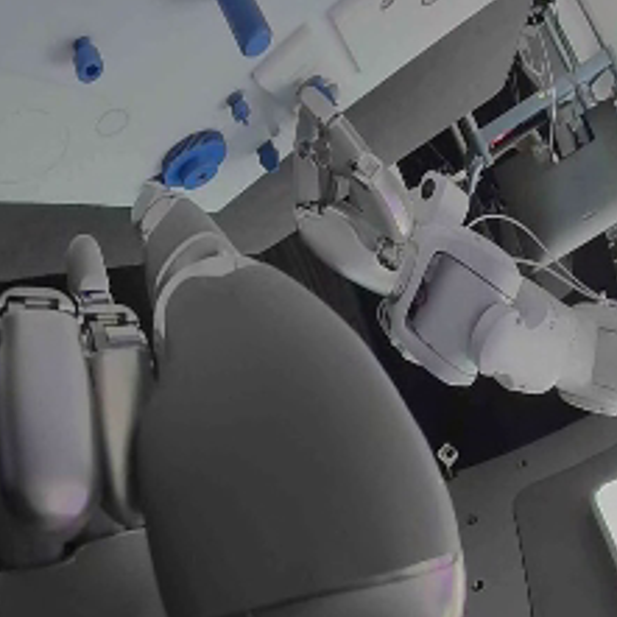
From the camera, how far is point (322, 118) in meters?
0.29

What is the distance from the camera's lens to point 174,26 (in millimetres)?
160

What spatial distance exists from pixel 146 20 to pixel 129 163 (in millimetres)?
136

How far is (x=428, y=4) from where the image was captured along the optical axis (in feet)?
0.91

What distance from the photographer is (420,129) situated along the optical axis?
0.64 m

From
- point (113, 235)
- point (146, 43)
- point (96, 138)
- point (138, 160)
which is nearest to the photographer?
point (146, 43)

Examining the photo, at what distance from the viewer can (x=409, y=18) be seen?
0.935 ft

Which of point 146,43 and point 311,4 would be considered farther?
point 311,4

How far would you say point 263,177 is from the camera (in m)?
0.47

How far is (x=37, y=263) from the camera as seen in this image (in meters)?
0.31

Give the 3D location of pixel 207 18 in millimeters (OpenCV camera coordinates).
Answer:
(-44, -122, 169)

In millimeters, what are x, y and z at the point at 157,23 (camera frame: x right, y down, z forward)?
(-65, -112, 152)

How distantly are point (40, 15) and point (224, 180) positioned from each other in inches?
11.59

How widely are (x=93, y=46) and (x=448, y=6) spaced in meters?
0.30

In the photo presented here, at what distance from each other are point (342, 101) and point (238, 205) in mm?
200

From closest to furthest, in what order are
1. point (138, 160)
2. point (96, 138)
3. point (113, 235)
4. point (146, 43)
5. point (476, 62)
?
point (146, 43) < point (96, 138) < point (138, 160) < point (113, 235) < point (476, 62)

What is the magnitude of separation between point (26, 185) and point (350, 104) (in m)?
0.33

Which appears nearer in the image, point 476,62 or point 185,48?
point 185,48

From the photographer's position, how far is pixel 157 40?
162 mm

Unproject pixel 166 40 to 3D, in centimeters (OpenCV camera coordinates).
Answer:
(-6.6, -11.3, 16.6)

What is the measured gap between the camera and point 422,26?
313mm

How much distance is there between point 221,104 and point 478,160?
4.590ft
